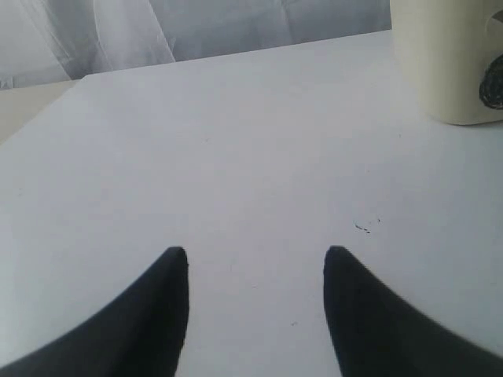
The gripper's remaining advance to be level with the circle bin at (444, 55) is 0.26 meters.
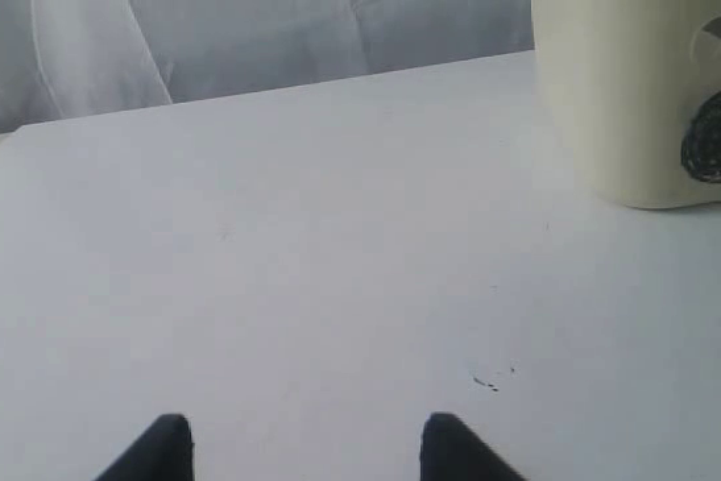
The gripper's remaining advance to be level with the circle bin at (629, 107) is 0.27 meters.
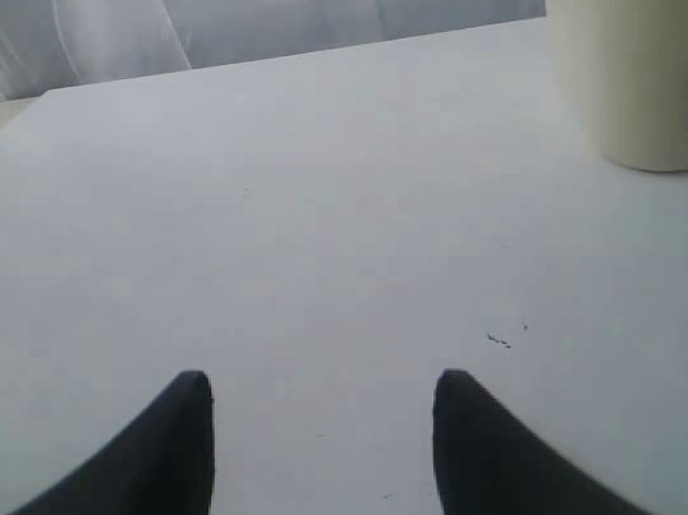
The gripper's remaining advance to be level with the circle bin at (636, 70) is 0.27 meters.
